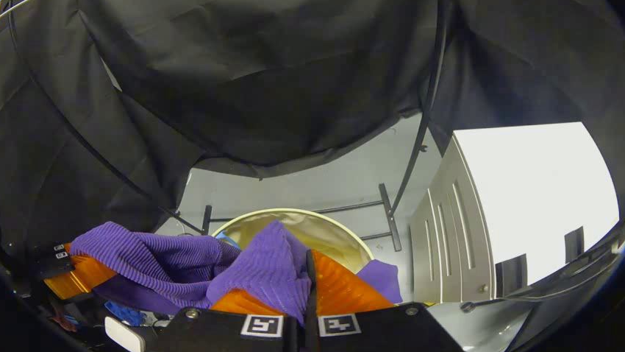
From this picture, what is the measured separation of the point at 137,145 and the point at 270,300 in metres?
1.17

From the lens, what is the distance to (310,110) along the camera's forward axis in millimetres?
963

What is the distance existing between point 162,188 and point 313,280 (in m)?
1.22

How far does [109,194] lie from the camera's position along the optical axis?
0.77 metres

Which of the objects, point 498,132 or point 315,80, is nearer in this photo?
point 498,132

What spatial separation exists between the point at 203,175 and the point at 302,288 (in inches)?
47.91

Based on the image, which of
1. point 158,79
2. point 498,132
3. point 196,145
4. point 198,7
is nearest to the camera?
point 498,132

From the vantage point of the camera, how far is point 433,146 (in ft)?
3.39

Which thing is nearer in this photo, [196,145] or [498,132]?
[498,132]

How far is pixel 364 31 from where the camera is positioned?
701 mm

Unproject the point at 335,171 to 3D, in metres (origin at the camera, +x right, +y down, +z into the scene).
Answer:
(0.104, -0.019, 1.053)

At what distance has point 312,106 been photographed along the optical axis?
0.95 metres

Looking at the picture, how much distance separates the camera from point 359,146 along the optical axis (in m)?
1.09

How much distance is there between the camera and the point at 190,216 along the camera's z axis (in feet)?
3.44

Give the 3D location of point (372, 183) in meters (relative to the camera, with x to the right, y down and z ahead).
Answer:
(0.255, 0.042, 0.986)

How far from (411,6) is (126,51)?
1222 millimetres

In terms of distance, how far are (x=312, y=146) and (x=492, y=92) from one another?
0.86m

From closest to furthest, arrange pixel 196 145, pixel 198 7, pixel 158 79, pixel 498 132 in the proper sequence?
pixel 498 132
pixel 198 7
pixel 158 79
pixel 196 145

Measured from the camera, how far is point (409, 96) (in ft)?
3.40

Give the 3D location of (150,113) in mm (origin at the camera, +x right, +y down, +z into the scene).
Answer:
(-771, -313, 891)

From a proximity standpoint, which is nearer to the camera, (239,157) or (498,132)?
(498,132)

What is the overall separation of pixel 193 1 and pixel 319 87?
0.65m

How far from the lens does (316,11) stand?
0.63 m
